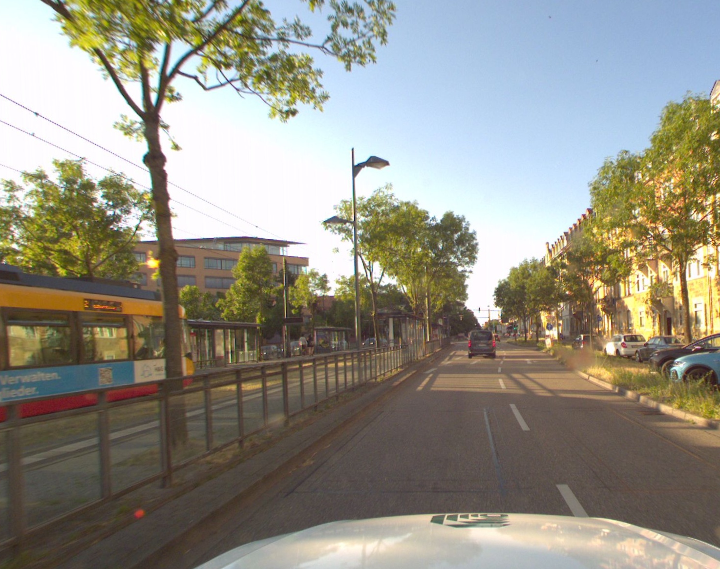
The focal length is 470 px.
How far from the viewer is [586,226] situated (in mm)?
19278

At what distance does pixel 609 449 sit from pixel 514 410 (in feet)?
11.0

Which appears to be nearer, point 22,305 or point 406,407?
point 406,407

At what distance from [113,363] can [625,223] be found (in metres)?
15.8

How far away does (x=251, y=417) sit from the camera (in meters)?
8.23

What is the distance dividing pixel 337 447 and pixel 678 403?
6.48 meters

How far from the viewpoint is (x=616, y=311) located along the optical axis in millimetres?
48813

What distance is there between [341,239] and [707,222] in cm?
1339

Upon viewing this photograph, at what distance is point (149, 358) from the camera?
49.8 ft

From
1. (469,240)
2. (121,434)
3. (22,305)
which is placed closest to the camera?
(121,434)

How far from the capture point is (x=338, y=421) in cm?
774

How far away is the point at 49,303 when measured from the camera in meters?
12.3

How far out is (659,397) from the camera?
8.75 meters

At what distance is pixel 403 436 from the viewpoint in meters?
6.92

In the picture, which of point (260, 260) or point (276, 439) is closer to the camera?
point (276, 439)

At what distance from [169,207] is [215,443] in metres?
2.80

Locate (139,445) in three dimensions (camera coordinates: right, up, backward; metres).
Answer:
(-2.63, -2.00, -6.45)

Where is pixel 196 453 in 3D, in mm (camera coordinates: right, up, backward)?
(-1584, -1708, -5125)

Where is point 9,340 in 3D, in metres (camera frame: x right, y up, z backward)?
(-6.85, -1.20, -11.34)

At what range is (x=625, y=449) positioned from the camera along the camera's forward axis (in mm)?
5410

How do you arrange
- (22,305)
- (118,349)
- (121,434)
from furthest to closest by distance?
(118,349) → (22,305) → (121,434)

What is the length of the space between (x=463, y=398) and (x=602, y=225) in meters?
10.3
